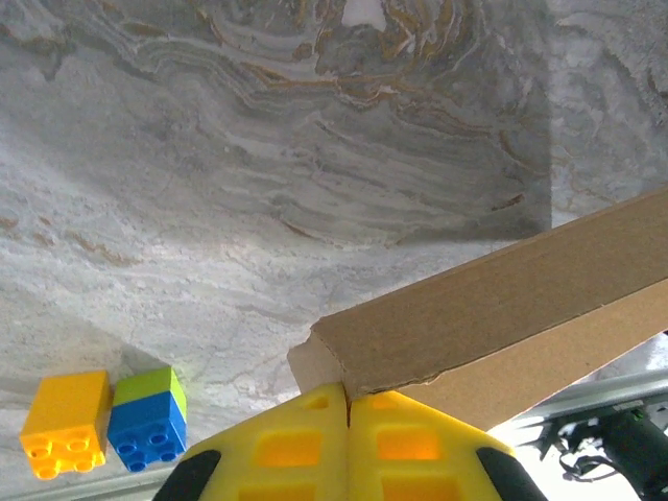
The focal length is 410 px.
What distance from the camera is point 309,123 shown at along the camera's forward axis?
201 millimetres

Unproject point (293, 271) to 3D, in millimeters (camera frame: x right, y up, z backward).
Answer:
(-26, -12, -240)

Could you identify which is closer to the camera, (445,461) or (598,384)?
(445,461)

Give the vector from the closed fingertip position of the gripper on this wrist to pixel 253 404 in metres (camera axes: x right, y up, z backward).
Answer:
(-0.061, -0.071, -0.190)

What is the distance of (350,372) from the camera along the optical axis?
0.292 ft

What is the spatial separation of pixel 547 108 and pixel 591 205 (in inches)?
3.59

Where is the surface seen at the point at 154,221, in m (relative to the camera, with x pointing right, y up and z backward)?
(-0.091, 0.014, -0.201)

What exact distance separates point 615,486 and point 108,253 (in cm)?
72.2

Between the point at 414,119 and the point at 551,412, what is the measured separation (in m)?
0.363

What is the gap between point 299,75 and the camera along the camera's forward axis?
0.620 feet

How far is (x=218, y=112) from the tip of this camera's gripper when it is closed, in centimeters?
14.7

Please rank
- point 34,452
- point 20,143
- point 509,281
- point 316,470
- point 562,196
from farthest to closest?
1. point 562,196
2. point 34,452
3. point 20,143
4. point 509,281
5. point 316,470

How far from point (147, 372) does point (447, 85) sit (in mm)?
235

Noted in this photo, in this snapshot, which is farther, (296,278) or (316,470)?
(296,278)

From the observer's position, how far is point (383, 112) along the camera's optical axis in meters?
0.210

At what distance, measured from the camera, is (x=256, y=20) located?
173mm

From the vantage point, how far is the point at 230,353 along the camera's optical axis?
10.04 inches

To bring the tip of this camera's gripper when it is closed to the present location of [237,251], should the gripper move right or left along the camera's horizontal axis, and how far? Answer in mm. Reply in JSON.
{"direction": "left", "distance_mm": 57}

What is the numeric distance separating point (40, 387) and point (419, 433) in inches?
9.19

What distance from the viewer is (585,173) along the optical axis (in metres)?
0.272

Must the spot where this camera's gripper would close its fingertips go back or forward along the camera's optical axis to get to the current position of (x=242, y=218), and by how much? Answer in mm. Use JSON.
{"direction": "forward", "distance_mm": 122}

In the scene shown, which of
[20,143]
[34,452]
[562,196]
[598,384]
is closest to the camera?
[20,143]

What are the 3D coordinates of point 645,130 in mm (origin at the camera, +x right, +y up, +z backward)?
(204, 80, -270)

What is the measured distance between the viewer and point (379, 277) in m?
0.262

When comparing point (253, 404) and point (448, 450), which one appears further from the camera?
point (253, 404)

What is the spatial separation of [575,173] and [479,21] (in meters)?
0.127

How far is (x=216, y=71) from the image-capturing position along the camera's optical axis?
17.8 centimetres
